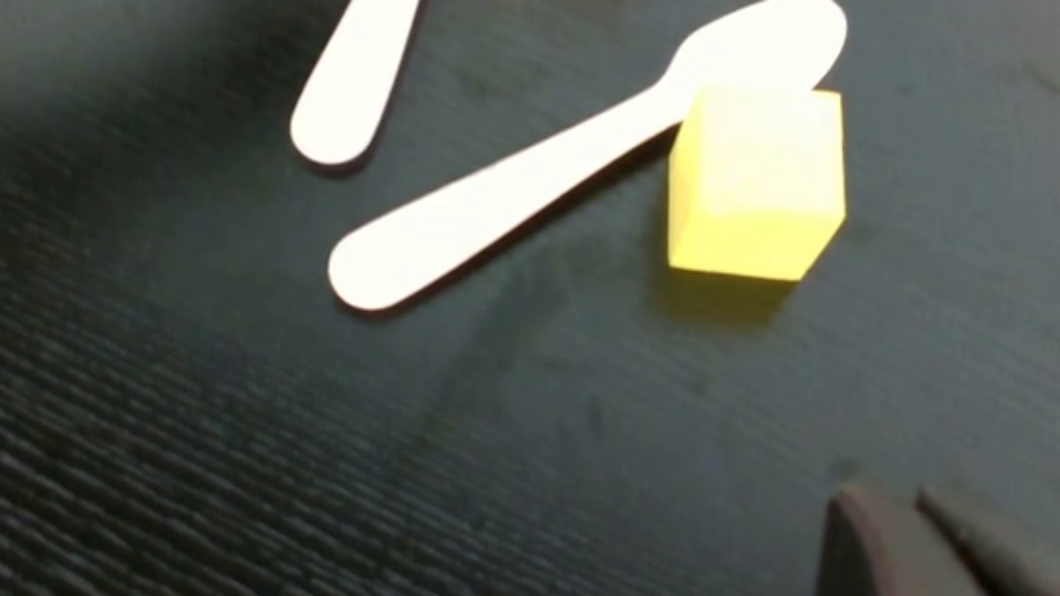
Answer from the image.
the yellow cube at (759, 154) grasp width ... 4.6 centimeters
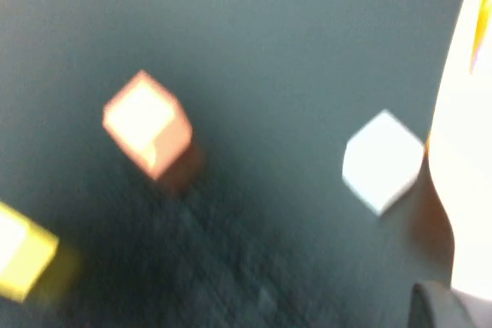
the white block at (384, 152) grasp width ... 5.1 centimeters
